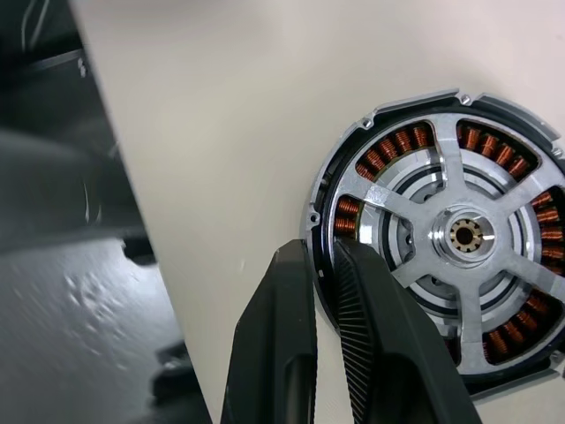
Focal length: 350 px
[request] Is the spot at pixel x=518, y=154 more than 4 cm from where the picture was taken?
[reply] yes
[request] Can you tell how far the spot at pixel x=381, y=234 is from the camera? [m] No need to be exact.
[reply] The depth is 0.10 m.
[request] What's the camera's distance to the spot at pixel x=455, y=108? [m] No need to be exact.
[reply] That's 0.11 m.
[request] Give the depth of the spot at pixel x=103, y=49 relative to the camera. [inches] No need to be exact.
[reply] 6 in or so.
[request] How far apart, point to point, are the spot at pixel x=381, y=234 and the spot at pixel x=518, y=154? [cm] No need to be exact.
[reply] Around 5 cm, point to point.
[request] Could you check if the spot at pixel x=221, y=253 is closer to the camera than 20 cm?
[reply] yes
